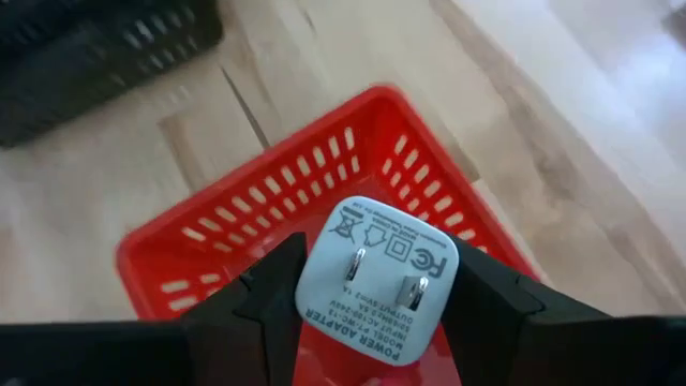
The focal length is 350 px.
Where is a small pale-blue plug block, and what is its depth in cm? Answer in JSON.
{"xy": [376, 281], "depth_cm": 8.1}
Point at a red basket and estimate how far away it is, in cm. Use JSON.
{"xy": [214, 263], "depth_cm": 15.8}
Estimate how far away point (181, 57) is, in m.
0.185
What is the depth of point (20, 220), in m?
0.179
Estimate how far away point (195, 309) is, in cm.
6.1
